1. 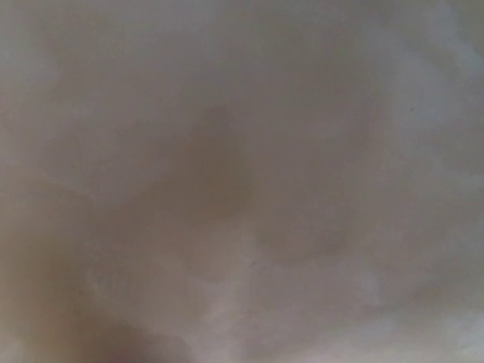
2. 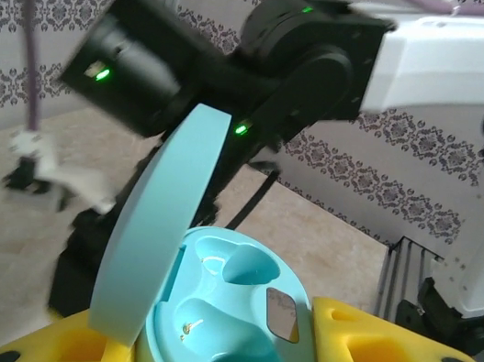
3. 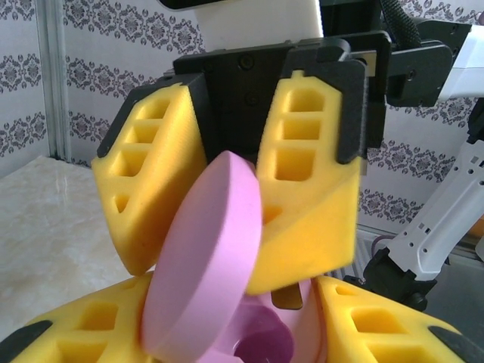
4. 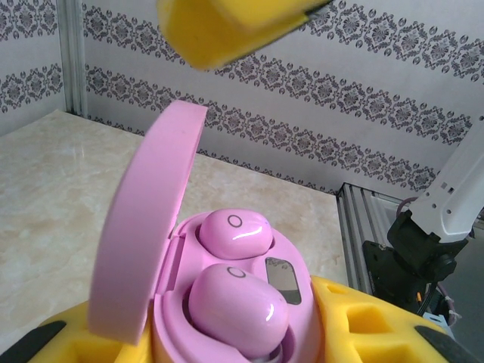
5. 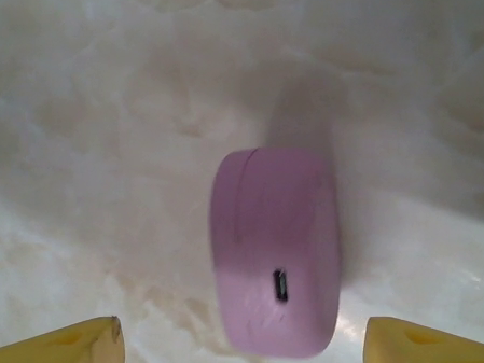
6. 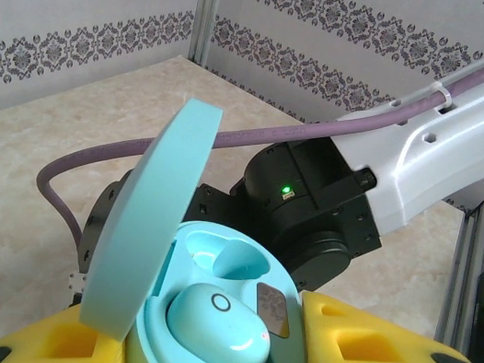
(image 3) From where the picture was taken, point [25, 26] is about 24.0 in away.
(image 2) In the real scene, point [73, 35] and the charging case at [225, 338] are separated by 30.1 in, point to point.
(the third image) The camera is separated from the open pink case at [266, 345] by 3.1 in.
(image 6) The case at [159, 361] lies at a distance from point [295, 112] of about 33.5 in.
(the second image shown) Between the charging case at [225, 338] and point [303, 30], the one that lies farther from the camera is point [303, 30].
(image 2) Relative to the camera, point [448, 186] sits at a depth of 28.8 in.
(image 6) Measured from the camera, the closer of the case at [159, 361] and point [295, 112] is the case at [159, 361].
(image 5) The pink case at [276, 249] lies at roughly 3.9 in from the camera.
